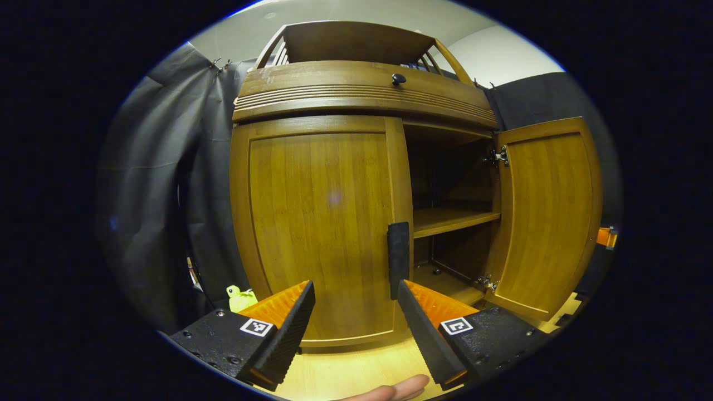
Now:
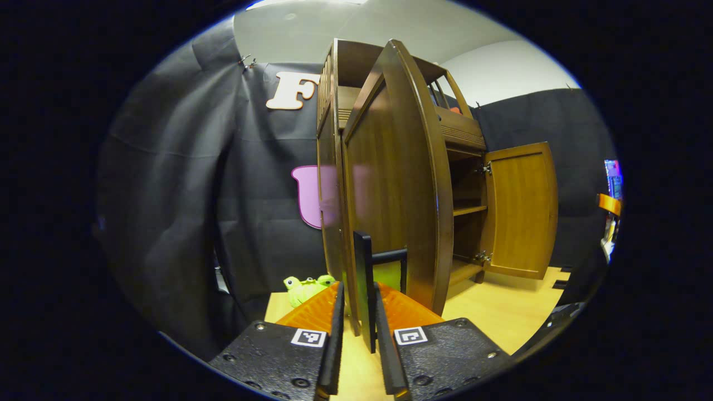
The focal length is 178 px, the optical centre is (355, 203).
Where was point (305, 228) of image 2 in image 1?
hidden
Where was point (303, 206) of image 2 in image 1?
hidden
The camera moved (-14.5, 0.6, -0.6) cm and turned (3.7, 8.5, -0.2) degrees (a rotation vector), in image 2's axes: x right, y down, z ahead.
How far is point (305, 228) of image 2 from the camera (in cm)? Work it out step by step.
In image 1: hidden, so can't triangulate
Estimated depth ≈ 63.5 cm
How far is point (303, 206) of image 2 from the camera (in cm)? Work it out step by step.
In image 1: hidden, so can't triangulate
Estimated depth ≈ 63.3 cm
